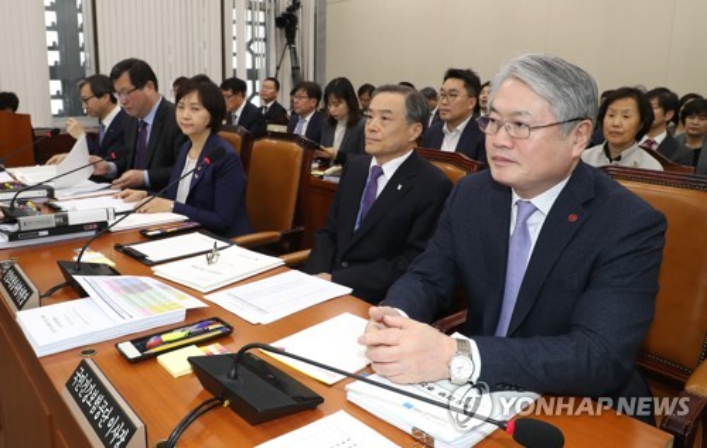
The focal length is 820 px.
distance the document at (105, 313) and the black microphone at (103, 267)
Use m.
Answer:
0.26
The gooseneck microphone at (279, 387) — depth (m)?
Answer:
1.20
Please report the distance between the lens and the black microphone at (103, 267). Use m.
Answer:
1.68
